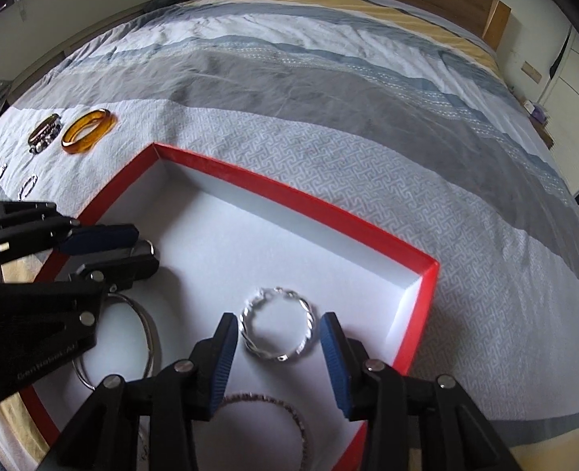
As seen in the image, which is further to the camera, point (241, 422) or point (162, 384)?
point (241, 422)

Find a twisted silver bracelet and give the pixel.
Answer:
(277,324)

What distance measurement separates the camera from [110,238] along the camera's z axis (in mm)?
128

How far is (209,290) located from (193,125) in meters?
0.155

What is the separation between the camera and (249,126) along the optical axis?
198 mm

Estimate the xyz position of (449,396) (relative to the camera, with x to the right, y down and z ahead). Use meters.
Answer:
(0.053, 0.050, 0.055)

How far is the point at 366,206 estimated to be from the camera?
0.159 metres

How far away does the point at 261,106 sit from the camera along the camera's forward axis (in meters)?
0.217

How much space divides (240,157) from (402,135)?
0.154m

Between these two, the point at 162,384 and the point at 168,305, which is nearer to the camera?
the point at 162,384

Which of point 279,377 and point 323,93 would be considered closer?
point 279,377

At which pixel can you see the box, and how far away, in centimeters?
(295, 192), 12.4 centimeters

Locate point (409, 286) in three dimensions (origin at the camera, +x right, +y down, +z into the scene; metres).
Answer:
(0.068, 0.027, 0.126)

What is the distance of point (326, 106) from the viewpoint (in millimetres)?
224

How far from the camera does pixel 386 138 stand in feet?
0.667

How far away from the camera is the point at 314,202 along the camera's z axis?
0.122 metres

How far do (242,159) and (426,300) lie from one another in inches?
6.10

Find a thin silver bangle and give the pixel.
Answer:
(147, 331)

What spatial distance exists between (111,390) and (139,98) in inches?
12.30

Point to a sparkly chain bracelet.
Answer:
(299, 427)

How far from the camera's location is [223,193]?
0.507 feet
